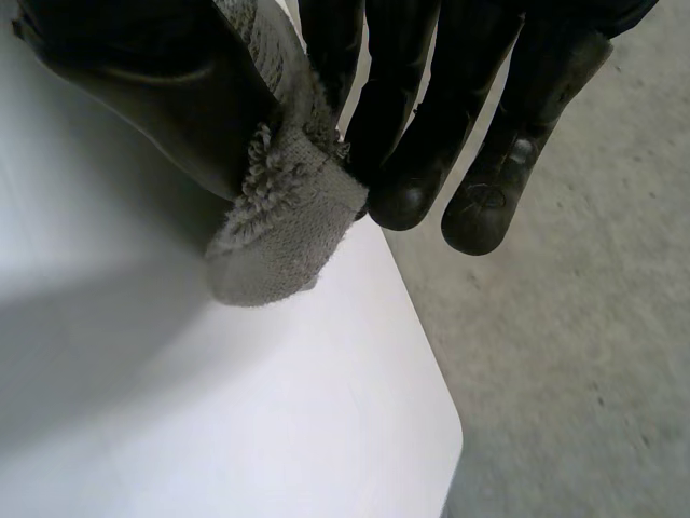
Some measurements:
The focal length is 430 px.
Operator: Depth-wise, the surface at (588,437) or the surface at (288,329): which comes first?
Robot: The surface at (288,329)
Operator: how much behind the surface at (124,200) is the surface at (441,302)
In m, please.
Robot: Approx. 0.396 m
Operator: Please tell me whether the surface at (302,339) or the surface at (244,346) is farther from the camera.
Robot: The surface at (302,339)
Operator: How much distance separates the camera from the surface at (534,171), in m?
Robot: Approx. 0.609 m
